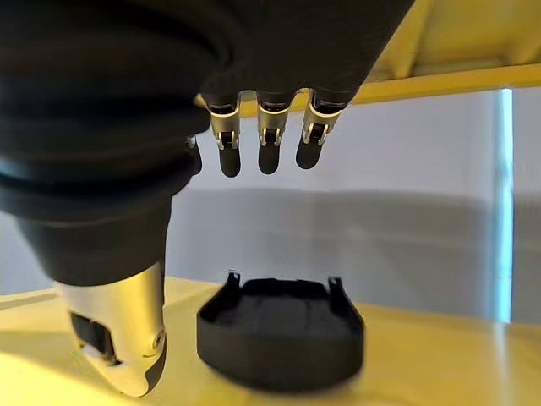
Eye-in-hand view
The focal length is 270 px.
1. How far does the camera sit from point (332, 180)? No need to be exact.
Roughly 26 in.
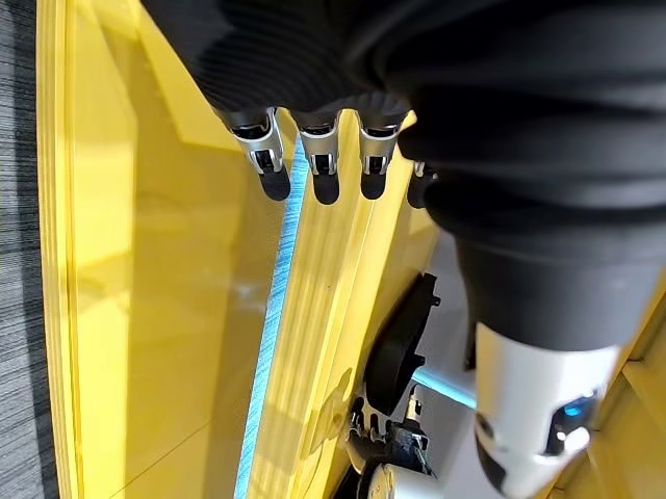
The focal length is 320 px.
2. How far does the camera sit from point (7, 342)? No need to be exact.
Roughly 16 in.
